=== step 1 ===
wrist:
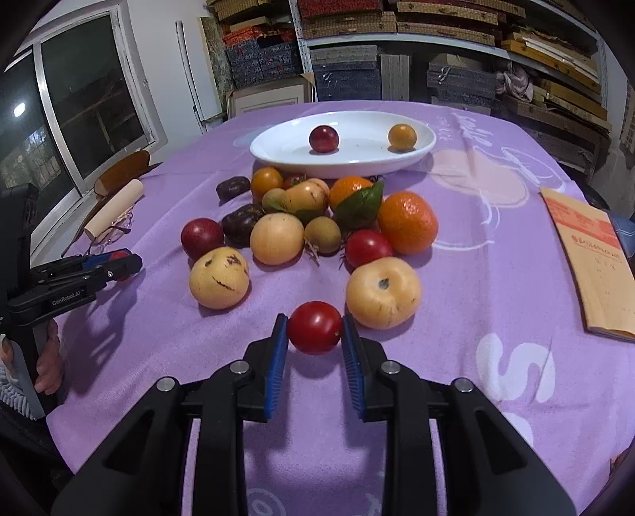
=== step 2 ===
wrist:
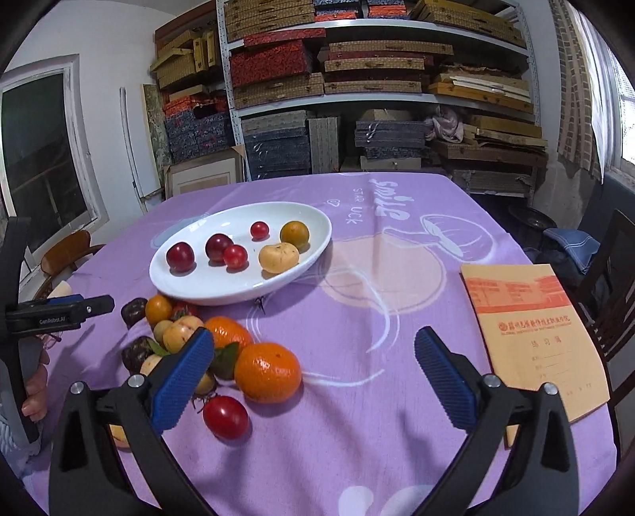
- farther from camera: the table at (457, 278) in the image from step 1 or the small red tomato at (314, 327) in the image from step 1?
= table
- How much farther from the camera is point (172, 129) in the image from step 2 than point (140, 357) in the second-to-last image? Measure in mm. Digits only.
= 1213
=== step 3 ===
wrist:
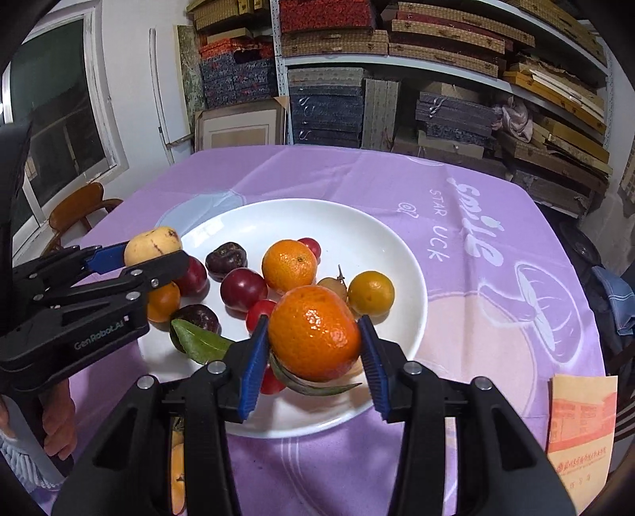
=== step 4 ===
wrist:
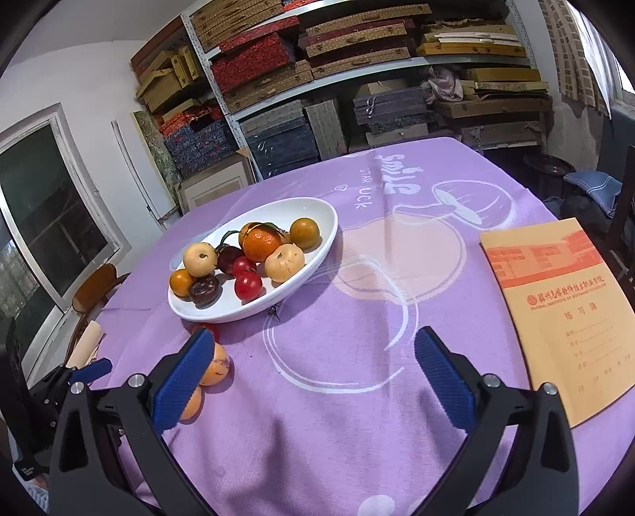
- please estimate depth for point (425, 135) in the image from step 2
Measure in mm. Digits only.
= 1174
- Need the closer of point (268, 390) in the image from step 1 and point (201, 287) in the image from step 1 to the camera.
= point (268, 390) in the image from step 1
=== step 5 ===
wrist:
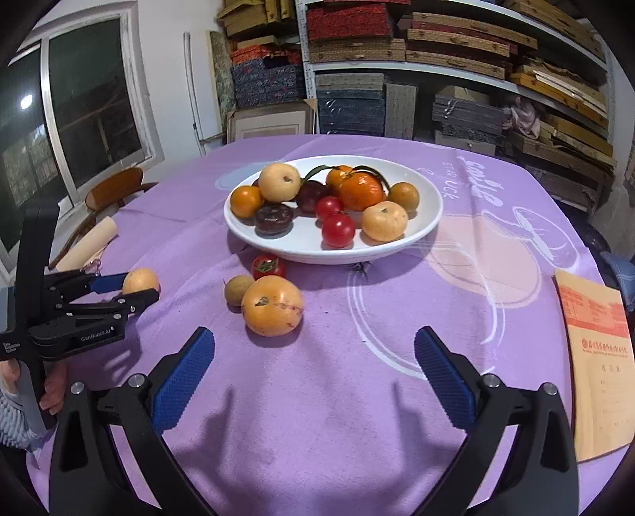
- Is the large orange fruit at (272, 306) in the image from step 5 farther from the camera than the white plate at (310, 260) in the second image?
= Nope
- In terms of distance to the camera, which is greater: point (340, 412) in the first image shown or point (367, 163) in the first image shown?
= point (367, 163) in the first image shown
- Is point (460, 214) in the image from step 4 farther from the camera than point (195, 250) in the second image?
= Nope
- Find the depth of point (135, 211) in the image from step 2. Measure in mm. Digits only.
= 1266
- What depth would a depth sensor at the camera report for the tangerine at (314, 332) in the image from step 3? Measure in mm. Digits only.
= 95
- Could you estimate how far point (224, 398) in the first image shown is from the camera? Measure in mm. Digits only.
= 59
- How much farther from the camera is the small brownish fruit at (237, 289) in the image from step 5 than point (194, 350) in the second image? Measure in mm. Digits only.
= 99
